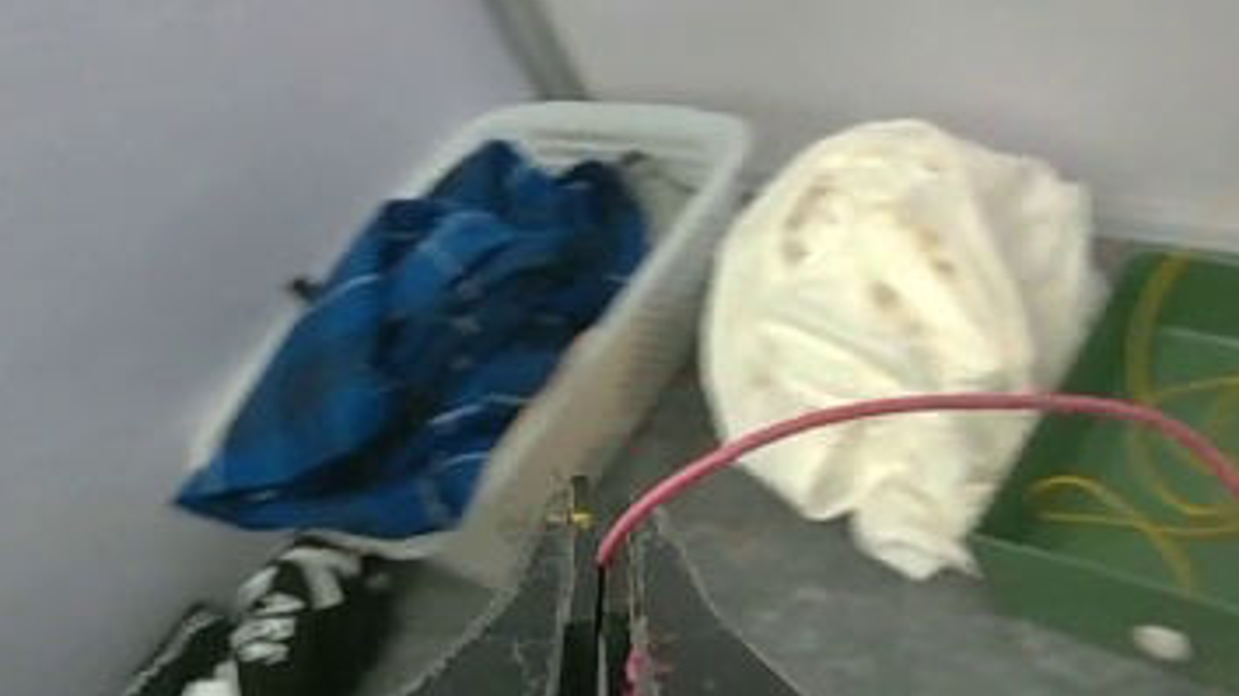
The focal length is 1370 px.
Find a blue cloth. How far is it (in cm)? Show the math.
Position in the image: (446, 316)
Edge pixels: (326, 286), (512, 416)
Size in the image = sqrt((512 - 326)^2 + (416 - 286)^2) = 227 px
True size: about 12.2 cm
Depth = focal length * true size / size in the image = 1370 * 12.2 / 227 = 73.6 cm
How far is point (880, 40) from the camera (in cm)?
83.7
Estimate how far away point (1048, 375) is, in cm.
69.4
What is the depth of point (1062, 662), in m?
0.633
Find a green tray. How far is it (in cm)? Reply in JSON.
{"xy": [1093, 582], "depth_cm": 58.9}
